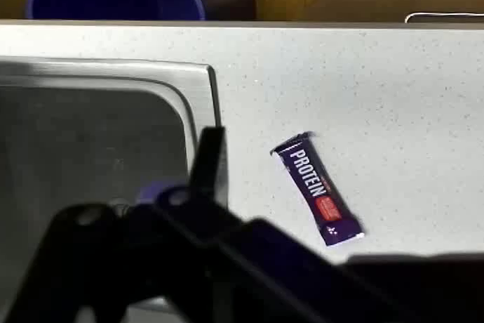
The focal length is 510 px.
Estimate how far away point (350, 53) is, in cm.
53.8
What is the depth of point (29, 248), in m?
0.888
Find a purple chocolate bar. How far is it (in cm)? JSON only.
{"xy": [337, 223], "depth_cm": 58.6}
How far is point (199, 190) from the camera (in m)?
0.118
